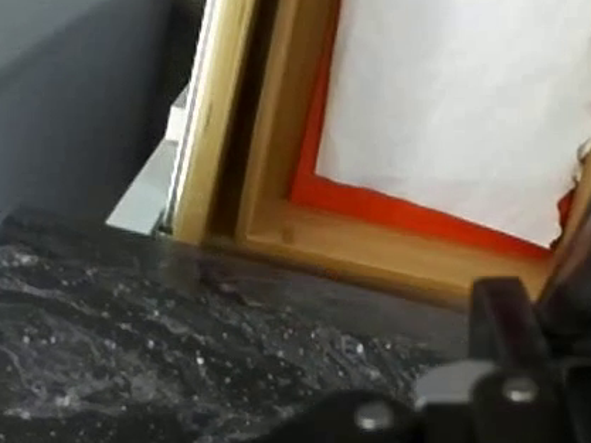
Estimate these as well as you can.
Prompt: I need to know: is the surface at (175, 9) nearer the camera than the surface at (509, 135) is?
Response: nope

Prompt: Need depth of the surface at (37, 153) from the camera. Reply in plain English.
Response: I'd say 731 mm.

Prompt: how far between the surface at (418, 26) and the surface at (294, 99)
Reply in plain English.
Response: That's roughly 64 mm.

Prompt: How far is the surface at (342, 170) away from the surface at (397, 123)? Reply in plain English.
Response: Estimated: 34 mm.

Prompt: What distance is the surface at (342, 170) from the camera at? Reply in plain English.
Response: The camera is 486 mm from the surface at (342, 170).

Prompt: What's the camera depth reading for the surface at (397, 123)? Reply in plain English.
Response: The camera is 476 mm from the surface at (397, 123).

